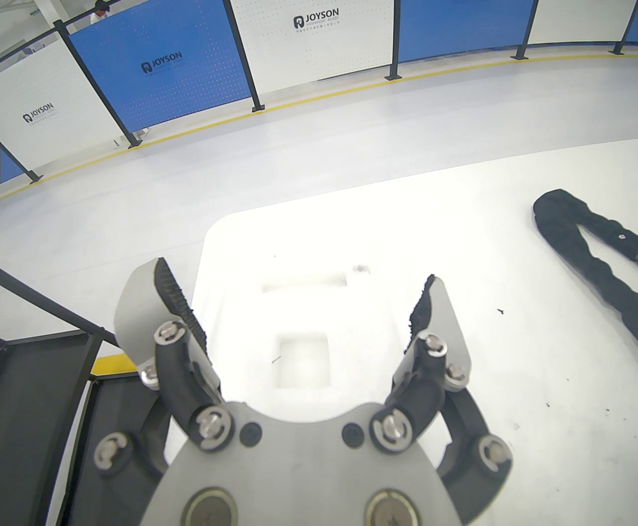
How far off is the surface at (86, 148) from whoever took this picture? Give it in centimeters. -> 244.6cm
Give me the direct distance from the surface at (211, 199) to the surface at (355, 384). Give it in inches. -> 64.4in
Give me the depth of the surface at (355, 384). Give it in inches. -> 7.2in
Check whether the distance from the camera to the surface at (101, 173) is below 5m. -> yes
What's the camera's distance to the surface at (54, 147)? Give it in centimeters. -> 228.8cm
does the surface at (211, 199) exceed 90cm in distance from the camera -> yes
